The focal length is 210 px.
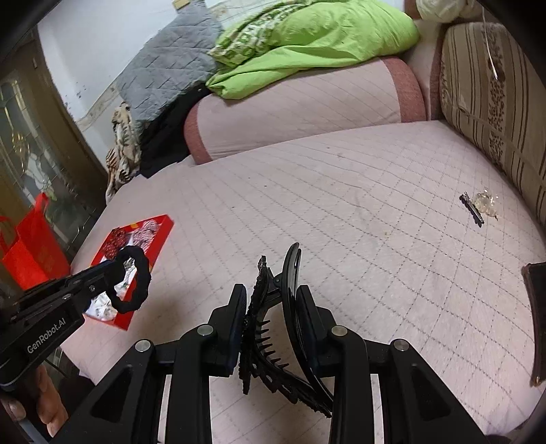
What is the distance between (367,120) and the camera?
0.472 m

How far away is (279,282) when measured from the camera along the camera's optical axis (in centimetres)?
12.5

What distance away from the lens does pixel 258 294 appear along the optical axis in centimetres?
12.1

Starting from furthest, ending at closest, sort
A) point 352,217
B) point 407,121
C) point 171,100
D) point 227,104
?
1. point 171,100
2. point 227,104
3. point 407,121
4. point 352,217

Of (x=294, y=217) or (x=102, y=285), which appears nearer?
(x=102, y=285)

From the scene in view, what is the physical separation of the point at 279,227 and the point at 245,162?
0.281m

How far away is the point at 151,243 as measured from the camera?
1.186 feet

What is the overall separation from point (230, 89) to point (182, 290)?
1.741ft

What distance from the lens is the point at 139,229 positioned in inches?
16.02

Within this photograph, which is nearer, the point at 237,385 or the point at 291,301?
the point at 291,301

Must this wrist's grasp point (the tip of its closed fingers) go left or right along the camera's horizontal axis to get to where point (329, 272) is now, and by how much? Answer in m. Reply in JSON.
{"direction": "right", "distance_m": 0.070}

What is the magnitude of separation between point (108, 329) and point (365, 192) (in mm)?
516

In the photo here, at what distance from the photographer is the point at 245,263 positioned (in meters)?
0.295

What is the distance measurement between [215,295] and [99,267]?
16.9 cm

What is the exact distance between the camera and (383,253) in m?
0.226

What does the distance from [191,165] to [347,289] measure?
0.682 metres

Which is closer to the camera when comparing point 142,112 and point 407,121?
point 407,121

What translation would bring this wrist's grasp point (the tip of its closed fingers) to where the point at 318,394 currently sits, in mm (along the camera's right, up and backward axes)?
(23, -43, 49)

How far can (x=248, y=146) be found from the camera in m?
0.606

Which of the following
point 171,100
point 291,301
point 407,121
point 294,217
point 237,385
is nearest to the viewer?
point 291,301

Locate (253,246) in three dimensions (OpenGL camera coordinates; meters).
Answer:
(-0.024, -0.016, -0.312)

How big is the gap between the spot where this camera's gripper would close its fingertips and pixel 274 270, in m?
0.140

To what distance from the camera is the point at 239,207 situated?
39.2cm

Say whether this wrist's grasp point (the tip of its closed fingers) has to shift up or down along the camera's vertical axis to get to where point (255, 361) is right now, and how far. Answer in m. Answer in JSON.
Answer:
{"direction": "down", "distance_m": 0.031}

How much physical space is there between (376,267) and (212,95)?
2.355 feet

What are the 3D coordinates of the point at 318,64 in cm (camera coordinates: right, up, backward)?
(13.1, 46.0, -41.3)

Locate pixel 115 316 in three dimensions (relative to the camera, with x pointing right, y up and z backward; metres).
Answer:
(-0.246, -0.129, -0.251)
